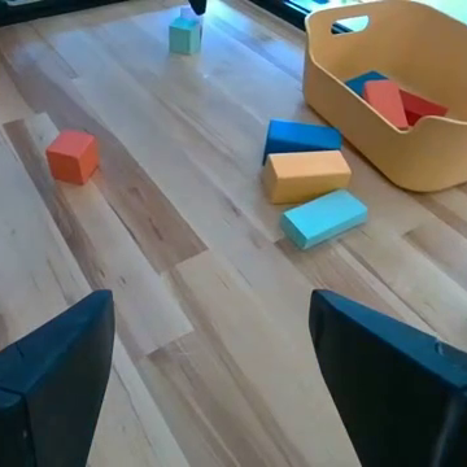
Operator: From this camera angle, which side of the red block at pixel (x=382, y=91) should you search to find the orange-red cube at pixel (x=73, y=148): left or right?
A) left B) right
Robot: A
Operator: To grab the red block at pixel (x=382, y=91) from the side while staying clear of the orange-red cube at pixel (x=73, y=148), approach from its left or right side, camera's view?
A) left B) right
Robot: B
